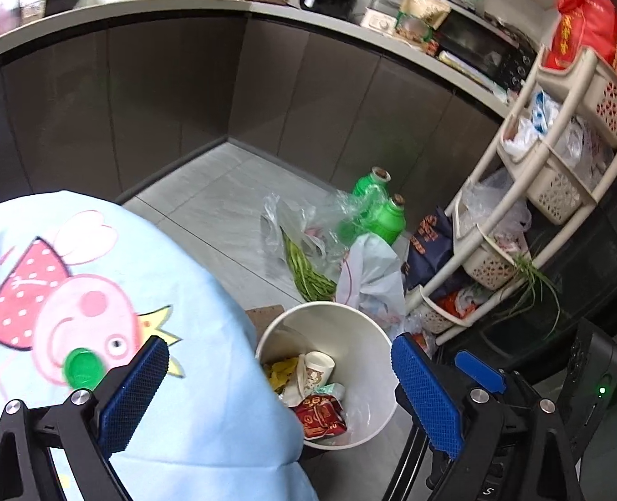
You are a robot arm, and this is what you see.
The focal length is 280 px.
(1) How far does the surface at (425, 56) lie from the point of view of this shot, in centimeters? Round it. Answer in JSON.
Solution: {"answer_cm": 77}
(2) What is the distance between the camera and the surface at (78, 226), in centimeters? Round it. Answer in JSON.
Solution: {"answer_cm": 22}
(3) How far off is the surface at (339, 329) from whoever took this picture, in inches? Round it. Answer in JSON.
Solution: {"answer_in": 16}
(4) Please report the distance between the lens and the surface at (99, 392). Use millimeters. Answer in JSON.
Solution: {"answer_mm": 60}
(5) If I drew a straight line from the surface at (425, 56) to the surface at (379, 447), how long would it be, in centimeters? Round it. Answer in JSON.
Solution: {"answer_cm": 131}
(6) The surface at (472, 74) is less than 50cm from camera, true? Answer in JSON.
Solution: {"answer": false}
